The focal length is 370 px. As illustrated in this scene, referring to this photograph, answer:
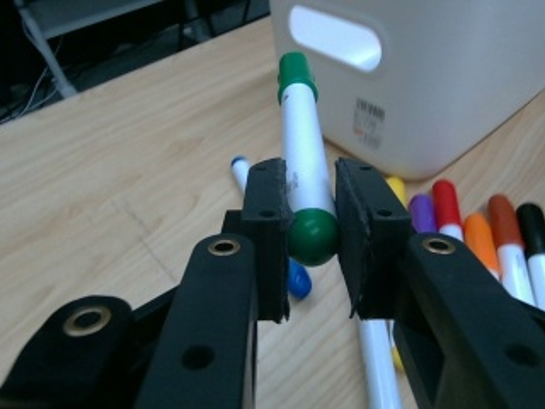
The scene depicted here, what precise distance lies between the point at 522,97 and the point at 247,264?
1.096ft

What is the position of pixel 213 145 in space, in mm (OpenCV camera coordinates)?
(-53, -53, 338)

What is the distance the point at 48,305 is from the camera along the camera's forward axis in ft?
0.79

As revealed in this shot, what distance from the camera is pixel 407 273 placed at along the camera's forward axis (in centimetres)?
7.6

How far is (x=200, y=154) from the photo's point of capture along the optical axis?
1.086 ft

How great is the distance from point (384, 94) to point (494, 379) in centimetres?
22.0

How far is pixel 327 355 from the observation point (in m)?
0.20

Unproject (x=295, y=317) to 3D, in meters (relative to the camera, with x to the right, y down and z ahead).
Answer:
(0.014, 0.066, 0.216)

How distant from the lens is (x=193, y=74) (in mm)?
437

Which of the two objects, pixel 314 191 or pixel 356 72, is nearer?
pixel 314 191

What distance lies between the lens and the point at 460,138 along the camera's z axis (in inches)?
10.22

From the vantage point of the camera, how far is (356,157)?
0.30 metres

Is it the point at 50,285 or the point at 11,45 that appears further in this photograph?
the point at 11,45

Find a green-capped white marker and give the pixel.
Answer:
(302, 154)

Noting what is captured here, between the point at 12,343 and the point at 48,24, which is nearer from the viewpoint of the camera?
the point at 12,343

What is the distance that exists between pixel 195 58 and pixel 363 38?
0.710ft

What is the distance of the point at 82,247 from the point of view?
270 mm

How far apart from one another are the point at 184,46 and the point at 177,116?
1.94 metres

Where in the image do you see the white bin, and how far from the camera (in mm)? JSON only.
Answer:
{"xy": [440, 77], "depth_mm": 209}
